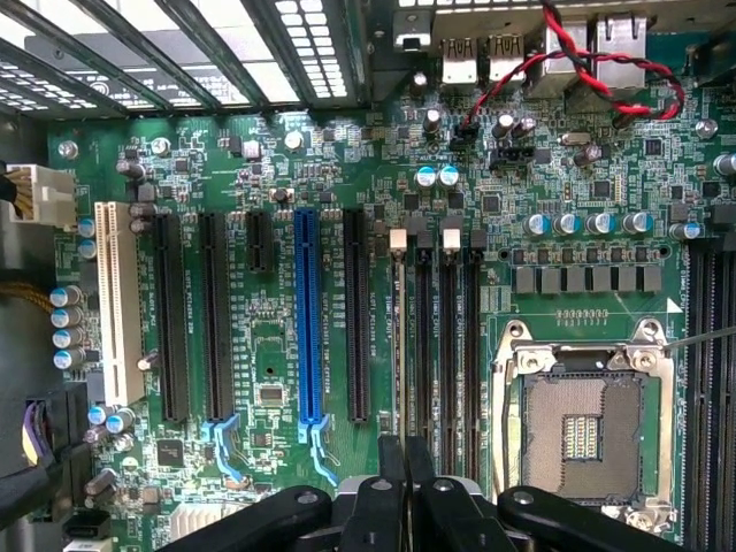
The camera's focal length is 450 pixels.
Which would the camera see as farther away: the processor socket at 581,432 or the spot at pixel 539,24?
the processor socket at 581,432
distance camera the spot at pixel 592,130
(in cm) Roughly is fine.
19 cm
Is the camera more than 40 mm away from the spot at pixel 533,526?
yep
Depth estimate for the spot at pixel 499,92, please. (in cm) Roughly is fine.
19 cm
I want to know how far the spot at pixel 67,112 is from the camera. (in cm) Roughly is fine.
19 cm
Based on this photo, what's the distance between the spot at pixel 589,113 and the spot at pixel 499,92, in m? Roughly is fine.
0.04 m
